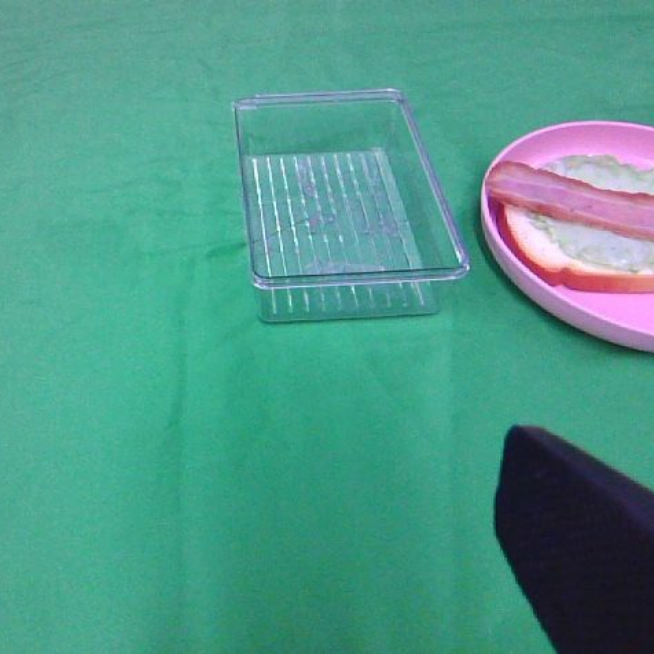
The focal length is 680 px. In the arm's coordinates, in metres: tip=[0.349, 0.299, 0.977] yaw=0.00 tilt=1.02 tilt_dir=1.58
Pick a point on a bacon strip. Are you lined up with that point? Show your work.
Bacon strip: pixel (627, 213)
Going straight down, the gripper lands: below the image
Error right in the image ≈ 0.271 m
Error up in the image ≈ 0.279 m
Image right, in the arm's axes = (cos(yaw), sin(yaw)) = (cos(0.00), sin(0.00)) = (1.000, 0.000)
Image up, in the arm's axes = (-sin(yaw), cos(yaw)) = (0.000, 1.000)
Move = error right * image right + error up * image up = 0.271 * (1.000, 0.000) + 0.279 * (0.000, 1.000) = (0.271, 0.279) m
Goal = tip + move = (0.349, 0.299) + (0.271, 0.279) = (0.620, 0.578) m
Length of the move = sqrt(0.271^2 + 0.279^2) = 0.389 m
Lined up (within 0.02 m)? 0.389 >= 0.02, so no
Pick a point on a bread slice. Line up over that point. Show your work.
Bread slice: pixel (526, 241)
Going straight down, the gripper lands: below the image
Error right in the image ≈ 0.203 m
Error up in the image ≈ 0.263 m
Image right, in the arm's axes = (cos(yaw), sin(yaw)) = (cos(0.00), sin(0.00)) = (1.000, 0.000)
Image up, in the arm's axes = (-sin(yaw), cos(yaw)) = (0.000, 1.000)
Move = error right * image right + error up * image up = 0.203 * (1.000, 0.000) + 0.263 * (0.000, 1.000) = (0.203, 0.263) m
Goal = tip + move = (0.349, 0.299) + (0.203, 0.263) = (0.552, 0.562) m
Length of the move = sqrt(0.203^2 + 0.263^2) = 0.332 m
Lined up to begin with (within 0.02 m)? 0.332 >= 0.02, so no
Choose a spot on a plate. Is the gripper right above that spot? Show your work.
Plate: pixel (627, 319)
Going straight down, the gripper lands: below the image
Error right in the image ≈ 0.258 m
Error up in the image ≈ 0.209 m
Image right, in the arm's axes = (cos(yaw), sin(yaw)) = (cos(0.00), sin(0.00)) = (1.000, 0.000)
Image up, in the arm's axes = (-sin(yaw), cos(yaw)) = (0.000, 1.000)
Move = error right * image right + error up * image up = 0.258 * (1.000, 0.000) + 0.209 * (0.000, 1.000) = (0.258, 0.209) m
Goal = tip + move = (0.349, 0.299) + (0.258, 0.209) = (0.607, 0.508) m
Length of the move = sqrt(0.258^2 + 0.209^2) = 0.332 m
Lined up (within 0.02 m)? 0.332 >= 0.02, so no
